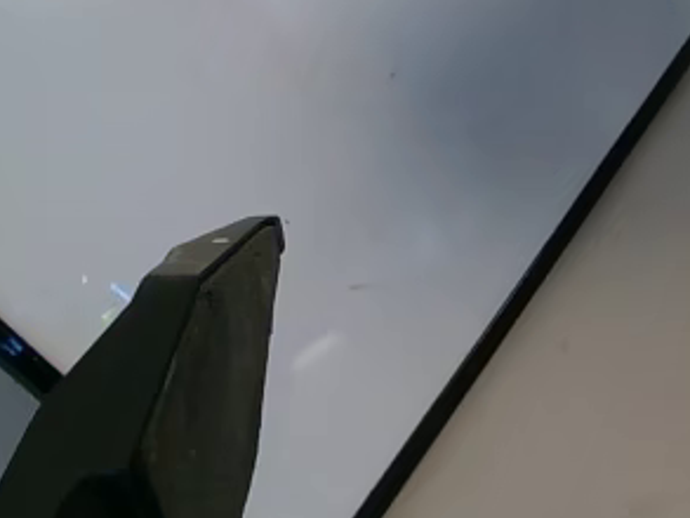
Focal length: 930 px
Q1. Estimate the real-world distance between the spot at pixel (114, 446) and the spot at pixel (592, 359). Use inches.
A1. 6.0

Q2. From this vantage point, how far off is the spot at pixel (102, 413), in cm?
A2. 8.3

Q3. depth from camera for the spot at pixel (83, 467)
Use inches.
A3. 3.1

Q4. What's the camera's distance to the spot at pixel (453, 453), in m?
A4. 0.201

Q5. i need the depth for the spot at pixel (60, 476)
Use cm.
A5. 7.8

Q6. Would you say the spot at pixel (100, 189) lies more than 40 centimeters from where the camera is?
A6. nope

